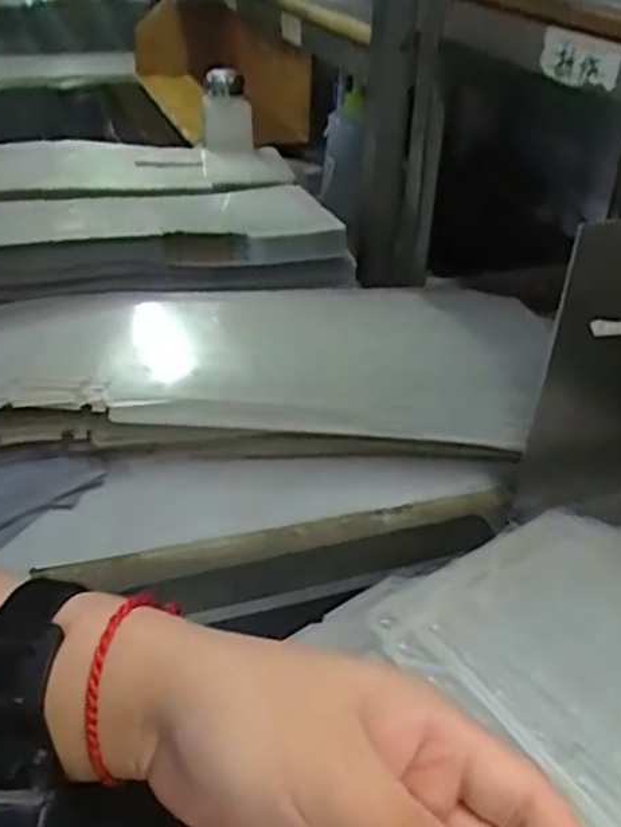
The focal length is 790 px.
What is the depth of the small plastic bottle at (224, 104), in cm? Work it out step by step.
Opposite edges: (226, 66), (228, 153)
Physical span ~ 8.9 cm
Apparent span = sqrt((228 - 226)**2 + (153 - 66)**2) = 87 px
Depth = focal length * physical span / apparent span = 790 * 8.9 / 87 = 80.8 cm
